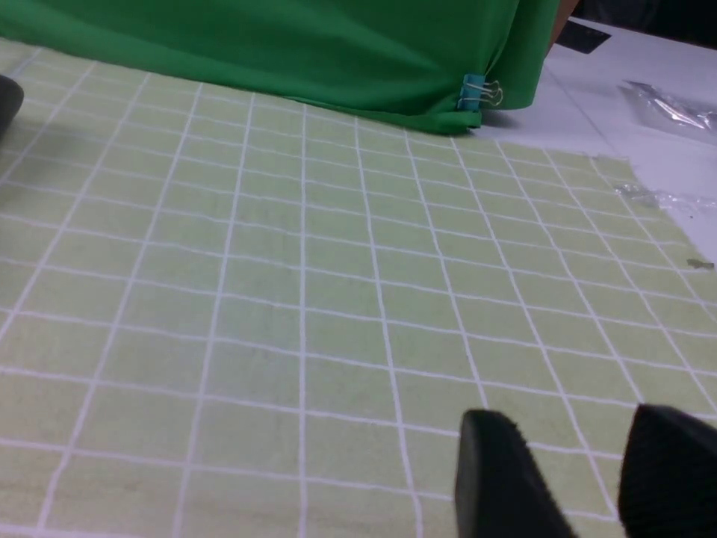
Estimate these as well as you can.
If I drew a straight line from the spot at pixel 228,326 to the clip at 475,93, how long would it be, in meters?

0.380 m

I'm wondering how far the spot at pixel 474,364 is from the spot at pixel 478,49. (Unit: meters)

0.345 m

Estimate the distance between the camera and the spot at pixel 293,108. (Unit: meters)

0.617 m

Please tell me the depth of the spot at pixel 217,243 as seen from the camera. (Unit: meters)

0.422 m

